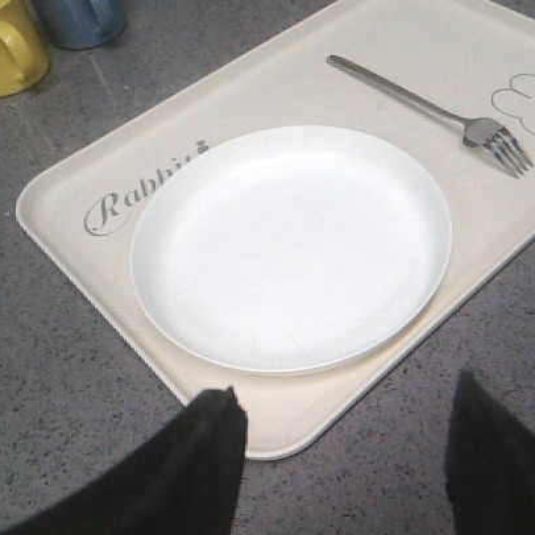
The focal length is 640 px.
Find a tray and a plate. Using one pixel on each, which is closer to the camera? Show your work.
Tray: at (359, 40), depth ≈ 51.4 cm
Plate: at (290, 243), depth ≈ 38.8 cm
Comparison: 38.8 < 51.4
Closer to the camera: plate
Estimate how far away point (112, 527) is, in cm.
7.2
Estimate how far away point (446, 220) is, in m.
0.37
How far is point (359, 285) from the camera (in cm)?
36.5
